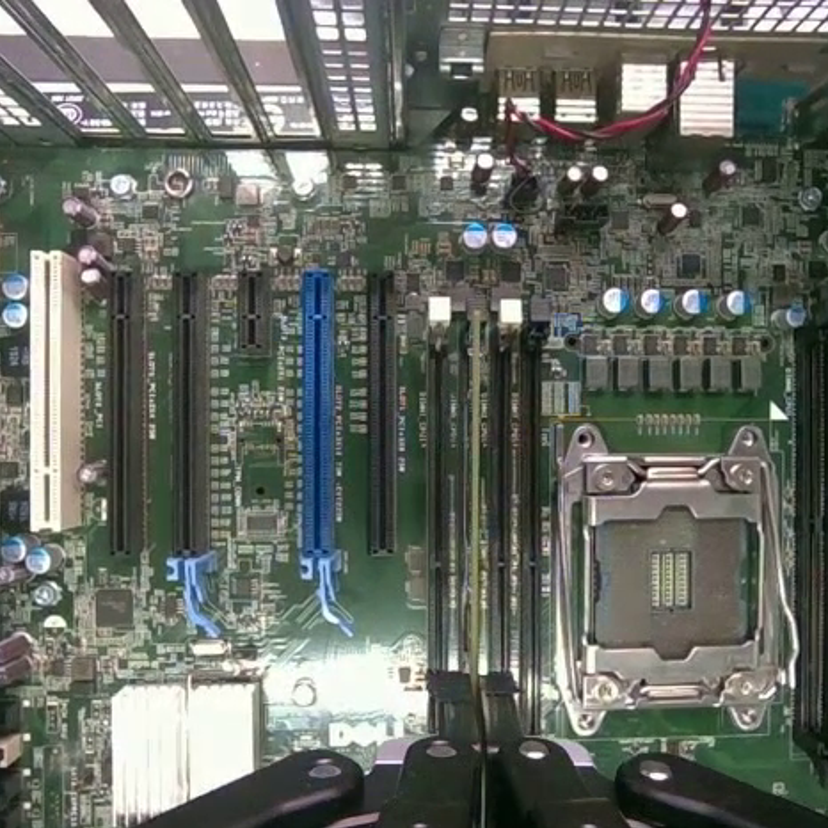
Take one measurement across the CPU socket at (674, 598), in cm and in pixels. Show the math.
Real span: about 8.4 cm
Edge pixels: (671, 455), (677, 706)
Apparent span = sqrt((677 - 671)^2 + (706 - 455)^2) = 251 px
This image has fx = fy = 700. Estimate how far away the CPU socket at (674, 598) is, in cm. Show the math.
Distance = focal length * real span / apparent span = 700 * 8.4 / 251 = 23.4 cm
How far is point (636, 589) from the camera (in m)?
0.234
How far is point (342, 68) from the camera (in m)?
0.181
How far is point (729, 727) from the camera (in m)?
0.238
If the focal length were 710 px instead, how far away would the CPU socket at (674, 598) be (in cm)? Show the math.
Distance = focal length * real span / apparent span = 710 * 8.4 / 251 = 23.8 cm
